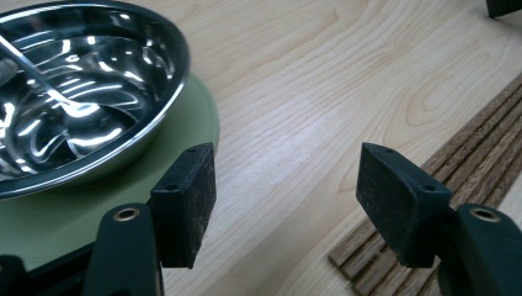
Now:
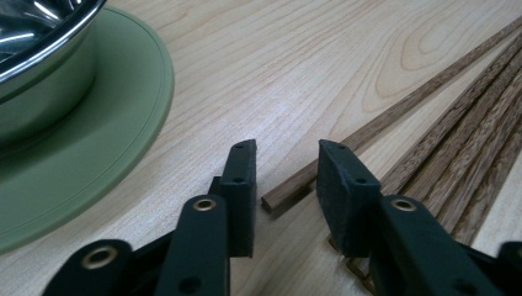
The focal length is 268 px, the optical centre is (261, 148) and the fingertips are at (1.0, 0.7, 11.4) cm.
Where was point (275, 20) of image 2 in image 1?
[301, 75]
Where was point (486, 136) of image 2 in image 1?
[472, 189]
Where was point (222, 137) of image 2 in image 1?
[256, 178]
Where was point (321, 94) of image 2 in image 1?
[338, 144]
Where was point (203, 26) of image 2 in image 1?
[242, 78]
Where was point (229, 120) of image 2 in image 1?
[262, 164]
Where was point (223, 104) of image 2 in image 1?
[258, 149]
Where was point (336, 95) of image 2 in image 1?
[350, 146]
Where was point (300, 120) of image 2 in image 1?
[319, 166]
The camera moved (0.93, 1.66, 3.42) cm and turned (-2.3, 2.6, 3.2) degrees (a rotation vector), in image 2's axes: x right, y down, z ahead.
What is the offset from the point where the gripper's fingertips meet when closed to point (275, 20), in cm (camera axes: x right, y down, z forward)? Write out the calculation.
Same point in image 1: (301, 75)
Lens distortion: small
Without the rotation = (301, 75) rotated by (2.3, -2.6, -3.2) degrees = (285, 62)
Parallax in y = 62 - 20 = 42 px
Pixels from centre = 62 - 148 = -86 px
Depth = (focal length × move down - pixels from centre × move ahead) / parallax = (268 × 1.66 - (-86) × 3.42) / 42 = (444.88 - (-294.12)) / 42 = 739 / 42 = 17.6 cm
Right of the camera = (x - centre x) × depth / focal length = (275 - 261) × 17.6 / 268 = 0.9 cm
Down from the camera = (y - centre y) × depth / focal length = (20 - 148) × 17.6 / 268 = -8.4 cm
Offset = (right, down, depth) - fingertips = (0.9, -8.4, 17.6) - (1.0, 0.7, 11.4) = (-0.1, -9.1, 6.2) cm
Is that point where the fingertips would close? no
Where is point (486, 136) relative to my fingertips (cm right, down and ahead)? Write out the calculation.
Same point in image 1: (472, 189)
Lens distortion: small
Without the rotation = (472, 189) rotated by (2.3, -2.6, -3.2) degrees = (454, 166)
Parallax in x = 454 - 486 = -32 px
Pixels from centre = 454 - 261 = 193 px
Depth = (focal length × move right - pixels from centre × move ahead) / parallax = (268 × 0.93 - 193 × 3.42) / (-32) = (249.24 - 660.06) / (-32) = -410.82 / (-32) = 12.8 cm
Right of the camera ≈ 10.9 cm
Down from the camera ≈ -0.6 cm
Offset = (right, down, depth) - fingertips = (10.9, -0.6, 12.8) - (1.0, 0.7, 11.4) = (9.9, -1.3, 1.4) cm
Is that point where the fingertips would close? no
